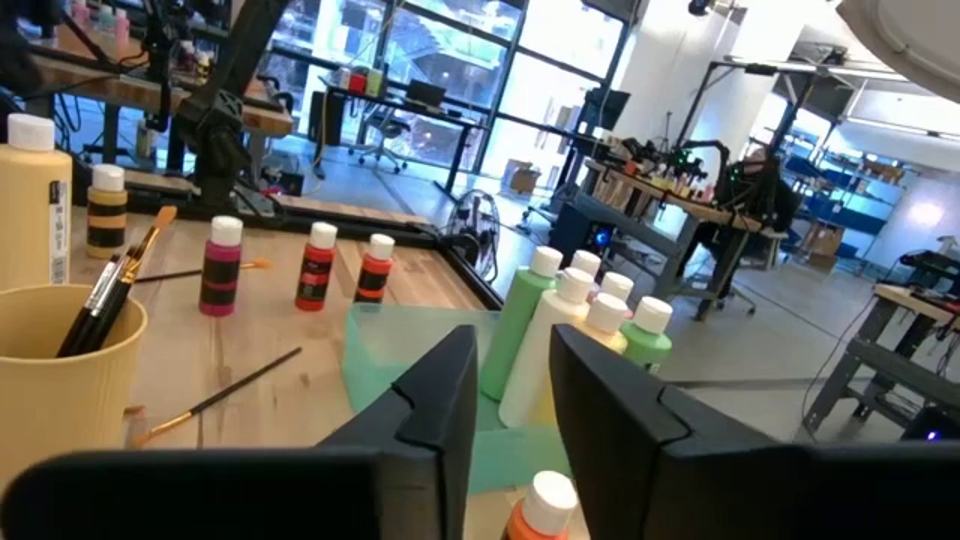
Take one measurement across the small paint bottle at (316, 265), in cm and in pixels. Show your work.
Physical span ≈ 10.2 cm
Edges: (308, 309), (325, 222)
Span in pixels = √((325 − 308)² + (309 − 222)²) = 89 px
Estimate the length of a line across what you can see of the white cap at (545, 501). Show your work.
Physical span ≈ 2.6 cm
Edges: (527, 493), (571, 513)
Span in pixels = √((571 − 527)² + (513 − 493)²) = 48 px
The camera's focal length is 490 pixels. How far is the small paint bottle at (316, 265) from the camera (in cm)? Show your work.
Distance from the camera = focal length × physical span / span in pixels = 490 × 10.2 / 89 = 56.2 cm
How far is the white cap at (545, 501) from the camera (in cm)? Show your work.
Distance from the camera = focal length × physical span / span in pixels = 490 × 2.6 / 48 = 26.5 cm
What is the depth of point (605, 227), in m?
3.589
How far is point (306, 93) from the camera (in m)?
4.306
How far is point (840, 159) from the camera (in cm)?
510.0
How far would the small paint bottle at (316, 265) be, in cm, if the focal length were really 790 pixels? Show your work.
Distance from the camera = focal length × physical span / span in pixels = 790 × 10.2 / 89 = 90.5 cm
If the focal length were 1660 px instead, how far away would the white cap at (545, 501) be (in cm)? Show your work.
Distance from the camera = focal length × physical span / span in pixels = 1660 × 2.6 / 48 = 89.9 cm
